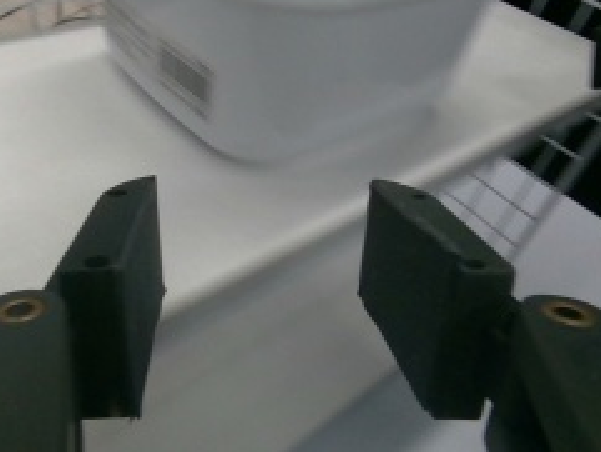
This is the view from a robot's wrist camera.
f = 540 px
- Tell me how far into the scene pixel (x=250, y=358) sits, measured from the camera.
- 342 mm
- Could you estimate how far pixel (x=462, y=290) is from the camera?
- 84 mm
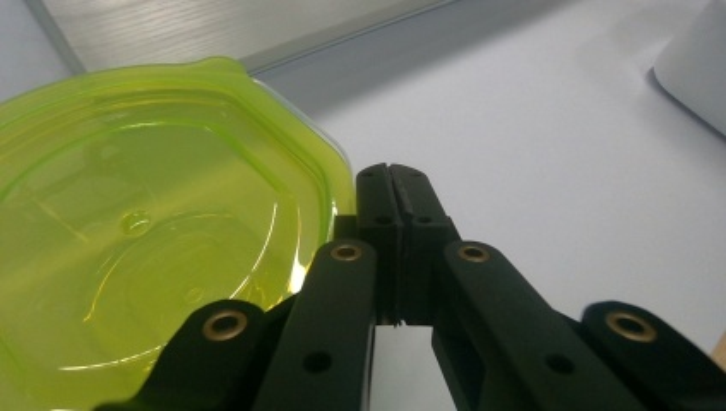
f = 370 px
- Tell me how far into the scene the yellow-green lid near (x=146, y=232) sits, measured from the camera.
- 146 mm
- Could you estimate how far pixel (x=233, y=285) is from the camera?
- 139 mm
